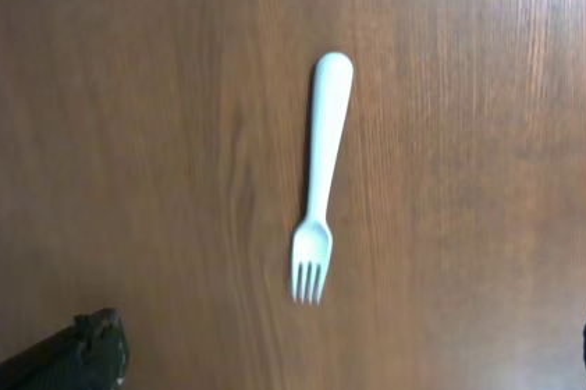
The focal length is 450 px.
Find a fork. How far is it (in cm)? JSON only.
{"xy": [334, 73], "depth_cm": 26.9}
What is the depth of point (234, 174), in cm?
29.1
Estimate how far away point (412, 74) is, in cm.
27.8
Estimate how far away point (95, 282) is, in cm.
30.8
